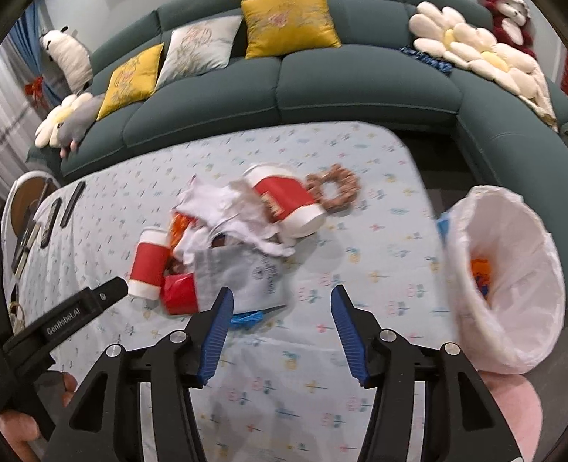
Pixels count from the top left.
depth reading for the spot at pixel 398,359	0.064 meters
3D distance between the spot at pixel 362,206 and the flowered tablecloth at 373,194	0.028 meters
measured depth of the spot at pixel 362,206	0.283 meters
camera distance the flowered tablecloth at 373,194 minus the spot at pixel 356,339	0.208 meters
depth of the spot at pixel 288,343	0.212 meters
nearest pick (the spot at pixel 299,195, the spot at pixel 235,58)	The spot at pixel 299,195
straight-line distance the spot at pixel 344,203 to the spot at pixel 288,343	0.177 meters
the spot at pixel 344,203 z-depth	0.278 meters
